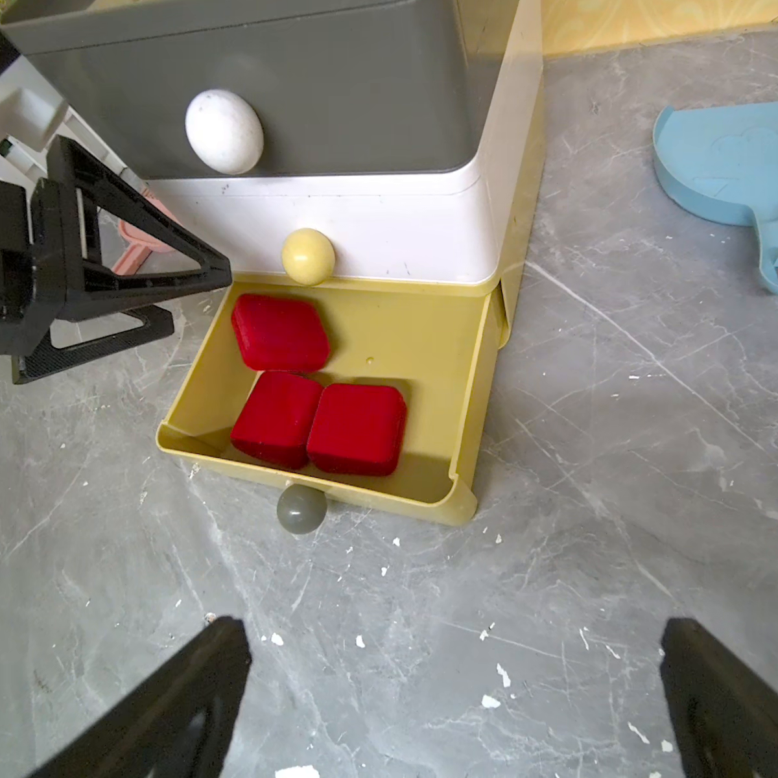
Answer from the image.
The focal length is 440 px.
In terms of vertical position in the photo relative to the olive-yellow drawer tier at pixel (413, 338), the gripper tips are further down.
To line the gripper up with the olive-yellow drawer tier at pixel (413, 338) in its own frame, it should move 2.5 centimetres left and 2.7 centimetres down.
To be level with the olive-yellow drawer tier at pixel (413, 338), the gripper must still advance 25.0 centimetres.
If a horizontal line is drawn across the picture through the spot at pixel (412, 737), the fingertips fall above it.
